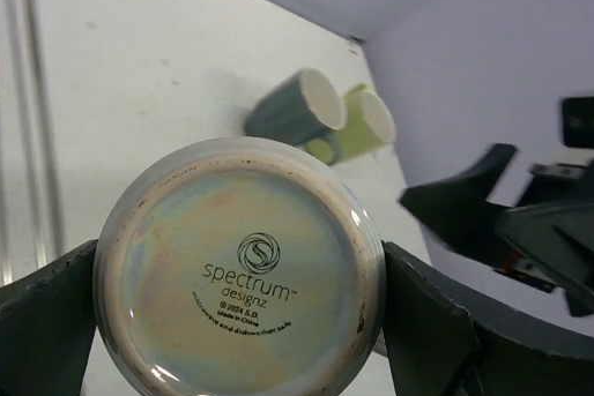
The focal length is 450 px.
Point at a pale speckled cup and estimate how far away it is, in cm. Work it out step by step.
Position in the image: (238, 268)
Edge pixels: (95, 284), (384, 284)
Size in the image = 384 − 95 = 289 px
Physical size ≈ 7.9 cm
Depth = focal length × physical size ÷ size in the image = 450 × 7.9 ÷ 289 = 12.3 cm
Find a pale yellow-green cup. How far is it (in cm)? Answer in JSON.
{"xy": [369, 129], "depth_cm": 60.2}
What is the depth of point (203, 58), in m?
0.582
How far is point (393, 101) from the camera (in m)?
0.976
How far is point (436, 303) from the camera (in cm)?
8.8
